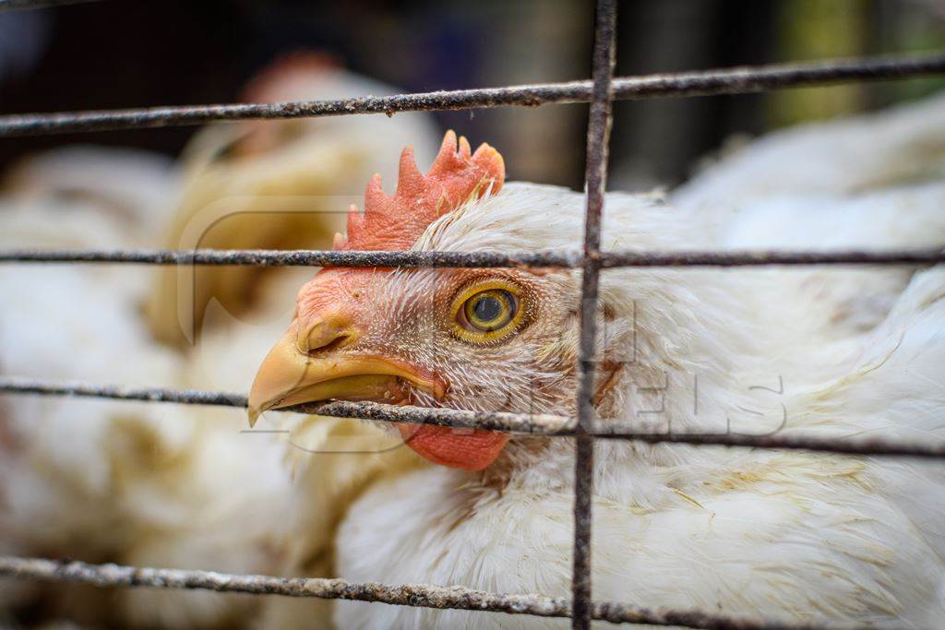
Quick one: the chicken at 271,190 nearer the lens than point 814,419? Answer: No
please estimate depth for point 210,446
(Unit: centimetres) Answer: 21
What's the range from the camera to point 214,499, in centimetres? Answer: 20
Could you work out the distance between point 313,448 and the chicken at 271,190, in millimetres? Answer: 106
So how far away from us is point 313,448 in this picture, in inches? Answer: 6
